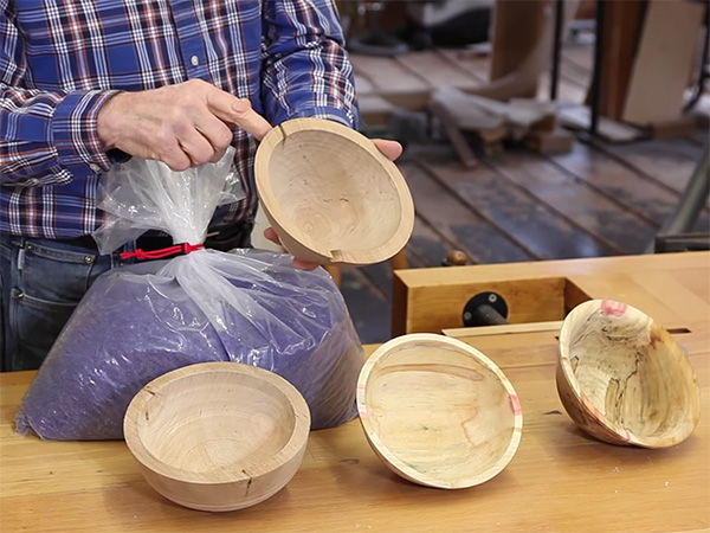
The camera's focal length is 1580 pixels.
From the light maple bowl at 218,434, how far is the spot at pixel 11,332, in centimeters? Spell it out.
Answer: forty-seven centimetres
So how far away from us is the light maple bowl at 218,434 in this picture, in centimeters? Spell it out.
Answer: one hundred fifty-four centimetres
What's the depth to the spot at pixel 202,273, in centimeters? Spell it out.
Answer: one hundred sixty-five centimetres
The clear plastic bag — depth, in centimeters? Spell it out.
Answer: one hundred sixty-one centimetres
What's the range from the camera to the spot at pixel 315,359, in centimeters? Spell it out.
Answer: one hundred sixty-two centimetres
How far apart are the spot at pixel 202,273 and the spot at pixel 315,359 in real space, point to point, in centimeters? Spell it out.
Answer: fifteen centimetres
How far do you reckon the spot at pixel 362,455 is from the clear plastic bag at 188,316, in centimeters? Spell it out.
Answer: twenty-two centimetres
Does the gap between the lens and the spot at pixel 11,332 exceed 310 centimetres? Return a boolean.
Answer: false
